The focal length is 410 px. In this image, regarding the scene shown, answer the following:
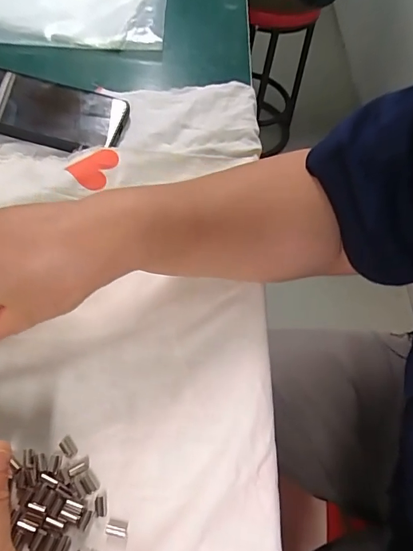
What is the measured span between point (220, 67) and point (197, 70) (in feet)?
0.097

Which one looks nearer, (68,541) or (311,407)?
(68,541)

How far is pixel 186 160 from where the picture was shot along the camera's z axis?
0.377 metres

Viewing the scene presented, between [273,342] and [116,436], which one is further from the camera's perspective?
[273,342]

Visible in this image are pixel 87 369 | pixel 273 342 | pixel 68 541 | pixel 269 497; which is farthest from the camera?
pixel 273 342

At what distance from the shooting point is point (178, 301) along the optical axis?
0.292m

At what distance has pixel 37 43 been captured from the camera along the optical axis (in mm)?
475

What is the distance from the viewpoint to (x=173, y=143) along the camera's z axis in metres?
0.397

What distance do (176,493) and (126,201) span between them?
169mm

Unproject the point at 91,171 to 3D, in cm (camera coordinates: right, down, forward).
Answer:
(-9.9, -8.6, 35.2)

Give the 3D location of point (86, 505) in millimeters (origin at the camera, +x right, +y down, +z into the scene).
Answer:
(-67, 129, 207)

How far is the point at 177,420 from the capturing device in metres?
0.243

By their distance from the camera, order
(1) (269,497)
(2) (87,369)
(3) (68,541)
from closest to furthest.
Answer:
(3) (68,541) < (1) (269,497) < (2) (87,369)

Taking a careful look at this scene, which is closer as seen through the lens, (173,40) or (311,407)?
(311,407)

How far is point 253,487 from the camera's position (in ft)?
0.738

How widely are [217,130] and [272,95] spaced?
1.427 metres

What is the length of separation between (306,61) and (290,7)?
0.264 m

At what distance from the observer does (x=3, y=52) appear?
47.5 cm

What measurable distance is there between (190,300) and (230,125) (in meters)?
0.204

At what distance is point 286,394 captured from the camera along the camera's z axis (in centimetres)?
42.8

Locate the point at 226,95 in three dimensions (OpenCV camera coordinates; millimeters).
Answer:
(19, -180, 448)

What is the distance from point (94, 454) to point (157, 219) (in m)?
0.142

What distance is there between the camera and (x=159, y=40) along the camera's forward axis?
19.26 inches
